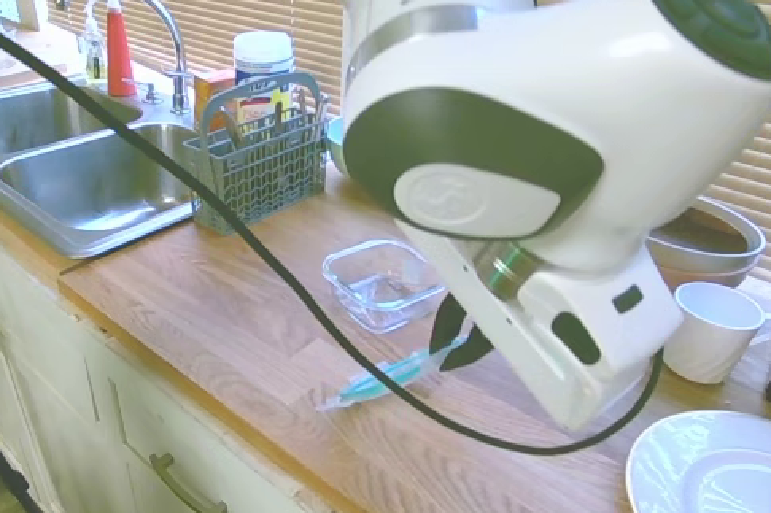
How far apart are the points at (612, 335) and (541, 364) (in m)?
0.071
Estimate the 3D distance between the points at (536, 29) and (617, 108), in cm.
4.4
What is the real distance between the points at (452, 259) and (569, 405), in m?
0.117
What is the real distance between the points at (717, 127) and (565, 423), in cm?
21.9
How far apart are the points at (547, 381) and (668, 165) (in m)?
0.181
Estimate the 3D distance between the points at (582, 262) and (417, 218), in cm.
9.7
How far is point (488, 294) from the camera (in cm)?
40.7
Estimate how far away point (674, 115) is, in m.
0.237
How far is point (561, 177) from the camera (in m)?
0.249
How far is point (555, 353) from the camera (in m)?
0.376
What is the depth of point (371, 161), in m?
0.267
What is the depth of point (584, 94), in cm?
24.1
